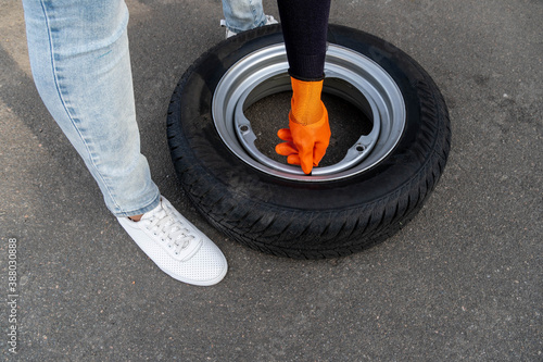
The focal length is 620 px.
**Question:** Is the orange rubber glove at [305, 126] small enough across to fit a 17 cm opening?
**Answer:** Yes.

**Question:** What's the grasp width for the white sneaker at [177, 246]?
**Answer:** 11 cm.

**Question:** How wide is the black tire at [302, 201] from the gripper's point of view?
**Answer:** 53 cm.

